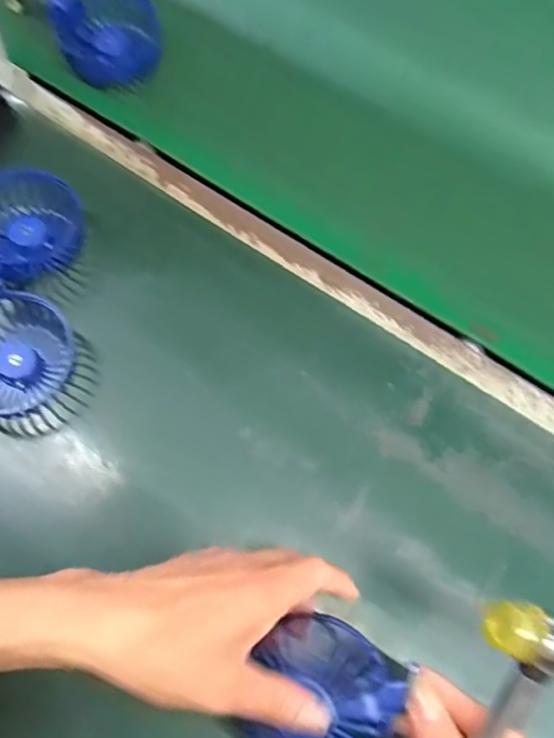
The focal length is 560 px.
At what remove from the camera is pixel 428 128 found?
0.827 m

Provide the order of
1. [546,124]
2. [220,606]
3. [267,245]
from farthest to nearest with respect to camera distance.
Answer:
[546,124] > [267,245] > [220,606]

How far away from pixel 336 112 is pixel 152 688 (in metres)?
0.749

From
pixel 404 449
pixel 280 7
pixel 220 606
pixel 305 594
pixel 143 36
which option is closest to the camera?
pixel 220 606

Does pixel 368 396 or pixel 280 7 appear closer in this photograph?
pixel 368 396

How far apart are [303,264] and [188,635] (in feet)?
1.001

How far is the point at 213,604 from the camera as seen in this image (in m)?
0.251

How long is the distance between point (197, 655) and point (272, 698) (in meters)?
0.047

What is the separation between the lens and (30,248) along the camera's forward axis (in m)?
0.420

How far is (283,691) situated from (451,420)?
232mm

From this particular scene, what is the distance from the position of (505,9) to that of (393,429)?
60.2 cm

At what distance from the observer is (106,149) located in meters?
0.475

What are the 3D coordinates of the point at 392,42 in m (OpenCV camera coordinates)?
(0.143, -0.409, 0.777)

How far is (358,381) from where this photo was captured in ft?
1.398

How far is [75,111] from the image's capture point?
0.490 meters

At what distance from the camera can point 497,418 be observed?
419mm

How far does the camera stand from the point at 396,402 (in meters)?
0.420

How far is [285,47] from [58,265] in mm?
497

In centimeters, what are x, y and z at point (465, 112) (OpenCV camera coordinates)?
(24.9, -34.0, 82.1)

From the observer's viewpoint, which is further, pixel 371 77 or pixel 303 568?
pixel 371 77

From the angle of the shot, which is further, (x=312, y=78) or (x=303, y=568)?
(x=312, y=78)

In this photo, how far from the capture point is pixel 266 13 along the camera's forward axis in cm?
72.8

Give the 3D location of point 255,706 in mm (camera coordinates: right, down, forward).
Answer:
(-10, 160, 248)
